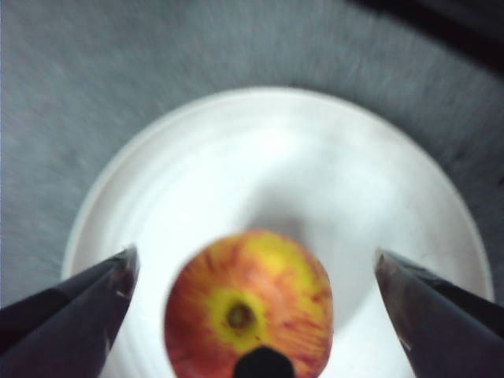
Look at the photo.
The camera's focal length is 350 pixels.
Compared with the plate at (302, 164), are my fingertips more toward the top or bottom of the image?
bottom
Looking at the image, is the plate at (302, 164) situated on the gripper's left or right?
right
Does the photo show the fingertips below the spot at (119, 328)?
no
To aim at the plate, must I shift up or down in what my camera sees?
up
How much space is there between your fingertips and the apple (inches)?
about 0.5 in
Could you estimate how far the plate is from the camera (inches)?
about 7.6 in
